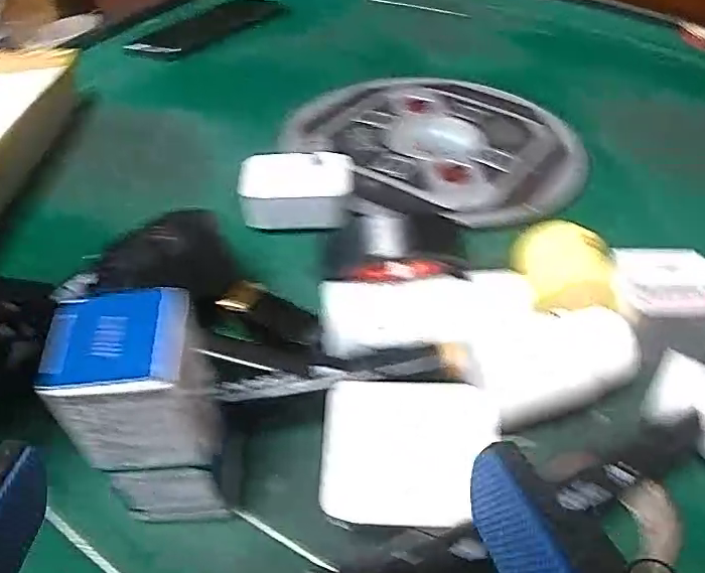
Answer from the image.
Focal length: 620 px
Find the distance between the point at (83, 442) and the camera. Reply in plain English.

From the viewpoint of this photo, the point at (83, 442) is 15.8 centimeters away.

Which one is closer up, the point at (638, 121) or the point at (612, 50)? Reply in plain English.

Between the point at (638, 121) and the point at (612, 50), the one more in the foreground is the point at (638, 121).

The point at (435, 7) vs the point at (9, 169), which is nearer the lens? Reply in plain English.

Out of the point at (435, 7) and the point at (9, 169), closest to the camera is the point at (9, 169).

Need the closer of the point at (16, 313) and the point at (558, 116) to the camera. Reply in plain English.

When the point at (16, 313) and the point at (558, 116) are compared by distance to the camera, the closer is the point at (16, 313).

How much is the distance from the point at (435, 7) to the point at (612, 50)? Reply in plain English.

The distance of the point at (435, 7) from the point at (612, 50) is about 19.2 centimeters.

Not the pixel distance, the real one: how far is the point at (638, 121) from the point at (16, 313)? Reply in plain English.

Measured in 3D, the distance from the point at (638, 121) to the point at (16, 313) is 41.8 centimeters.

